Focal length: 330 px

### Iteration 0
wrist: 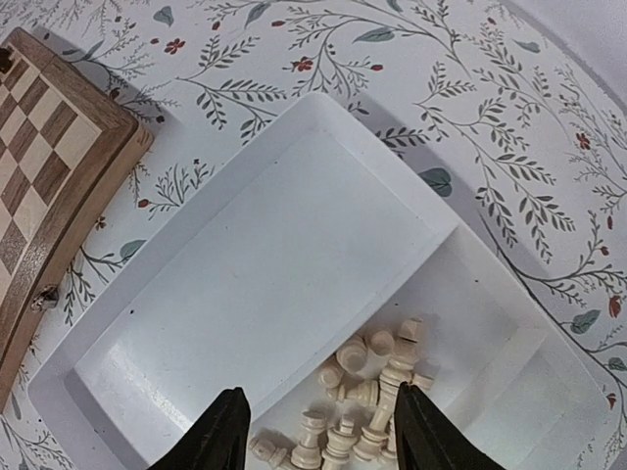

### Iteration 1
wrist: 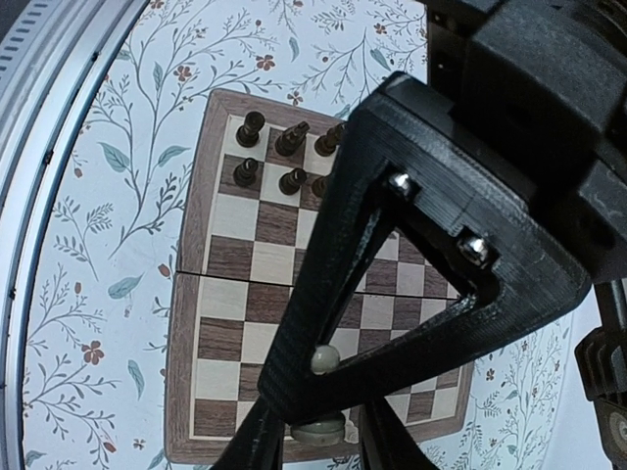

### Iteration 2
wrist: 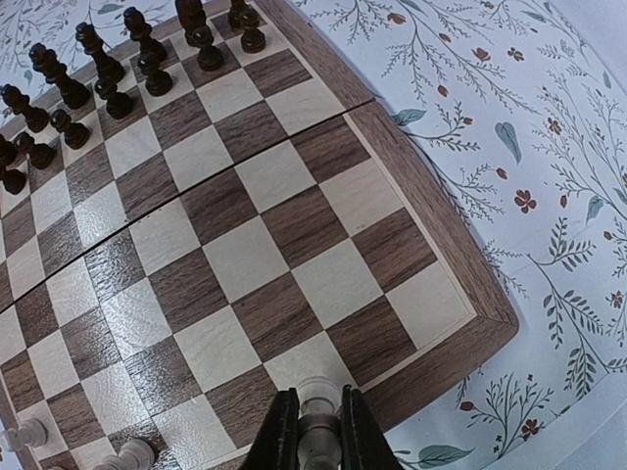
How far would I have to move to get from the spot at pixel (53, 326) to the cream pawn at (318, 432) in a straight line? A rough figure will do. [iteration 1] Best guess: 23 cm.
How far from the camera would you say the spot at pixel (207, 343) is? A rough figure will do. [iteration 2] It's about 14 cm away.
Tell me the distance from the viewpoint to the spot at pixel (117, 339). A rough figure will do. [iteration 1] Maybe 21 cm.
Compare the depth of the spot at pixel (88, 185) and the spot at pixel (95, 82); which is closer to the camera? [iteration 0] The closer one is the spot at pixel (88, 185).
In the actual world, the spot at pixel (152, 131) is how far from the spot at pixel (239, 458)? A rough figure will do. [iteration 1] Straight line: 25 cm.
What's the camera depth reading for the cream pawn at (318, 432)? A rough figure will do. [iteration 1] Looks like 8 cm.
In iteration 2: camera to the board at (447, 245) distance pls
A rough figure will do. It's roughly 15 cm from the lens.
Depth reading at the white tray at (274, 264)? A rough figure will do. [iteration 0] Close to 19 cm.
